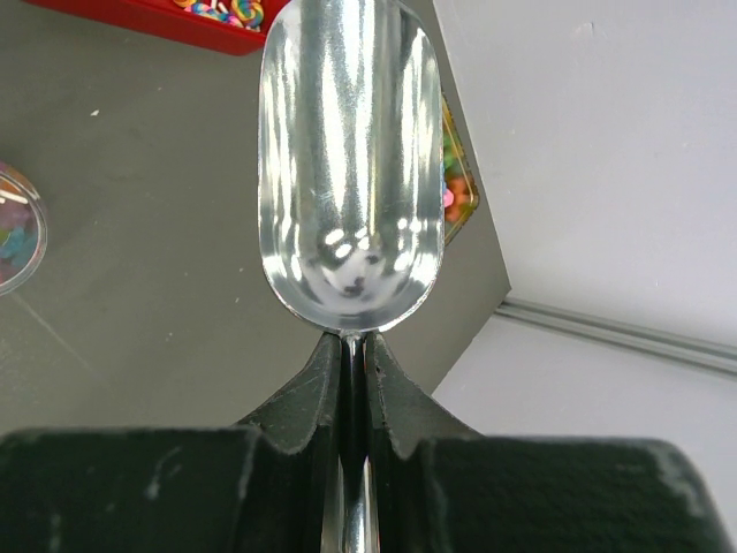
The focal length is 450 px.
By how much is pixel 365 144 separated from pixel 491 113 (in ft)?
1.76

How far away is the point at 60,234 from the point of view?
318 mm

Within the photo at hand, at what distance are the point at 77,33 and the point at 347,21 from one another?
0.30 meters

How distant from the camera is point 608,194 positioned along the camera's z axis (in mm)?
553

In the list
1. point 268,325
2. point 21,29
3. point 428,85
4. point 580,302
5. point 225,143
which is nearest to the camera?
point 428,85

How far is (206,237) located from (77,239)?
0.322ft

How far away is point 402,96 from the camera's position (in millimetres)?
108

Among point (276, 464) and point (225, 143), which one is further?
point (225, 143)

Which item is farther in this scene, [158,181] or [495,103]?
[495,103]

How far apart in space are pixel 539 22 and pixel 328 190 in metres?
0.48

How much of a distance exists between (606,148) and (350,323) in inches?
20.11

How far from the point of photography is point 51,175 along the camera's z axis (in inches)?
12.17

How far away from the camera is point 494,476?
3.2cm

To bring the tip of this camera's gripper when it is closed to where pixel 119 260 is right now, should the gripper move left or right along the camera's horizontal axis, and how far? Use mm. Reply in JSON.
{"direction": "left", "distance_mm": 190}

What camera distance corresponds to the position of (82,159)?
320mm

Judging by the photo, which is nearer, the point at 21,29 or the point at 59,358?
the point at 21,29

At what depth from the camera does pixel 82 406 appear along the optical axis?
34.6 cm

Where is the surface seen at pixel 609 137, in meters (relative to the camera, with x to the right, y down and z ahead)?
(0.274, -0.162, 0.507)

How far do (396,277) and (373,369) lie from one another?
0.03 metres

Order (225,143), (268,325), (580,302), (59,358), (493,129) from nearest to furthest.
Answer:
1. (59,358)
2. (225,143)
3. (268,325)
4. (493,129)
5. (580,302)

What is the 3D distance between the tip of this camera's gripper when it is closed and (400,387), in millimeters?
52

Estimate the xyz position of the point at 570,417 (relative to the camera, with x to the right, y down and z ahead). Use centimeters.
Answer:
(27.2, 18.5, 60.3)

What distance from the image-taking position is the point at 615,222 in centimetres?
57.1

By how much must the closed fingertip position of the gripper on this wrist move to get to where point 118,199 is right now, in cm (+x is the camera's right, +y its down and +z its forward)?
(-18.7, -8.1, 19.2)

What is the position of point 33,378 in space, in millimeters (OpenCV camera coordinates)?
(-241, 71, 322)

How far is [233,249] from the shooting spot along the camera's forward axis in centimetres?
41.3

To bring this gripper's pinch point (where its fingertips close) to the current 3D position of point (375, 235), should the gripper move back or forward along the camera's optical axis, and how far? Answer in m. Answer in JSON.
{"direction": "back", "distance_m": 0.031}
